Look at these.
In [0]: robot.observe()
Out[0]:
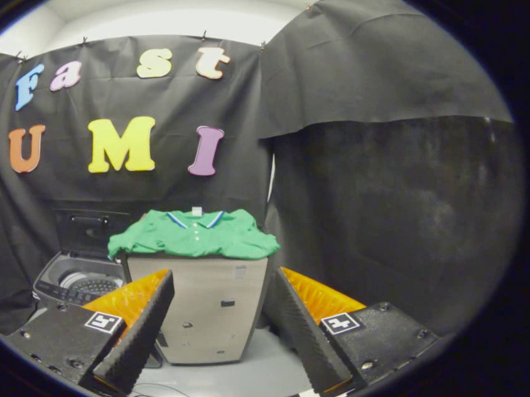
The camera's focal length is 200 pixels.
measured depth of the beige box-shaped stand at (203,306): 44.9 cm
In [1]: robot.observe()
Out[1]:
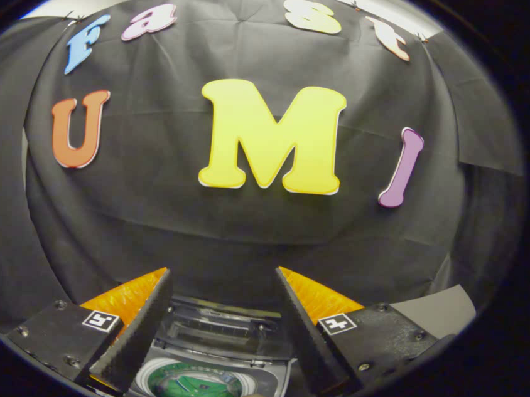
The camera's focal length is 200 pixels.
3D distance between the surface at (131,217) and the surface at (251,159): 40.5 cm
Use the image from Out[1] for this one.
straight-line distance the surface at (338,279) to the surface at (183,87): 80.9 cm
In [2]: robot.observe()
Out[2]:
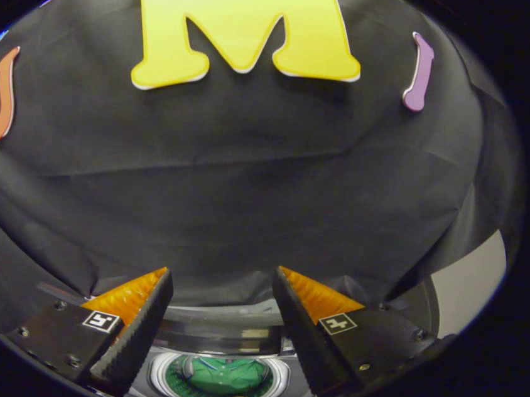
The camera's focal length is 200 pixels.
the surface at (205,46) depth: 20.1 cm
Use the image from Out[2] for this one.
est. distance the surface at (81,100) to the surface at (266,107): 33.0 cm
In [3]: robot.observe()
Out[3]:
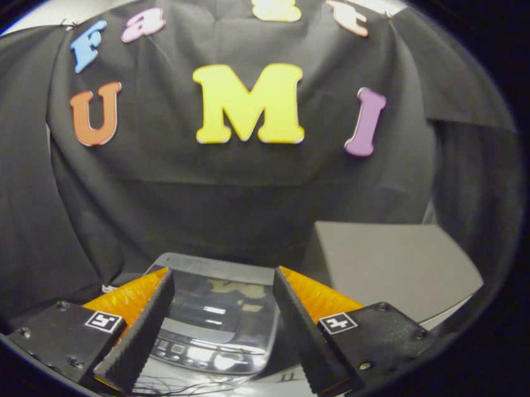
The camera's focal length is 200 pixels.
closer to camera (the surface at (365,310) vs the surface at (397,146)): The surface at (365,310)
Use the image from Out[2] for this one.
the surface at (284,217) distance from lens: 49.9 cm
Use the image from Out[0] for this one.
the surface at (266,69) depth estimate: 88.3 cm
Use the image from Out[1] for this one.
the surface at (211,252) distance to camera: 55.5 cm
